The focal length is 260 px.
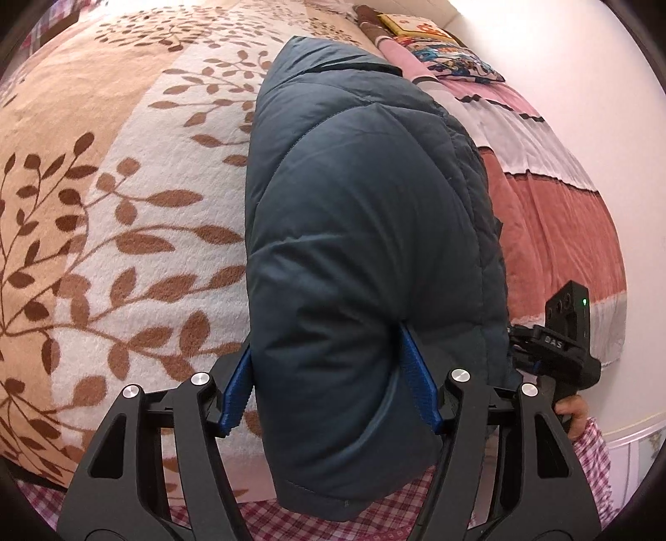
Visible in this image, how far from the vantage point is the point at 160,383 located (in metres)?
0.119

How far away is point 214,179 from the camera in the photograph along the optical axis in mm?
186

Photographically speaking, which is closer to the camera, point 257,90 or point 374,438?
point 374,438

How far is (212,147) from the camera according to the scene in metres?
0.195

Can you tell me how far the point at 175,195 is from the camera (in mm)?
165

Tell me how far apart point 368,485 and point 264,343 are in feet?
0.277

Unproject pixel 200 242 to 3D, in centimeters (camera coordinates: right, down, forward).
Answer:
(-9.0, -1.9, 16.5)

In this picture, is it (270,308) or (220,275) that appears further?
(220,275)

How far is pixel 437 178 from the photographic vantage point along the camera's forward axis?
118 millimetres

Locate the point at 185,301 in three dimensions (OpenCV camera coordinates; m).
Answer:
(-0.092, 0.021, 0.145)

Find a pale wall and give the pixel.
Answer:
(603, 104)

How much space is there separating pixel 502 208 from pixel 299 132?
0.469m

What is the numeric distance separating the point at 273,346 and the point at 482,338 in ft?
0.379

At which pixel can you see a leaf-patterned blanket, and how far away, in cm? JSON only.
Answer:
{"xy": [124, 199], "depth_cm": 14.2}

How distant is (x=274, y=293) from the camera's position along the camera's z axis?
4.04 inches

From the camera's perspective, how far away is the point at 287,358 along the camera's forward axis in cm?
9.6

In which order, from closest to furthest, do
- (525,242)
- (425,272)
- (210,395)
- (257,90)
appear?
(210,395) < (425,272) < (257,90) < (525,242)

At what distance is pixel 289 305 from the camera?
9.9cm

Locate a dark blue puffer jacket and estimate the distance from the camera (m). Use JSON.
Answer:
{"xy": [366, 232], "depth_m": 0.105}

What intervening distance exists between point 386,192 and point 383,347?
0.069m
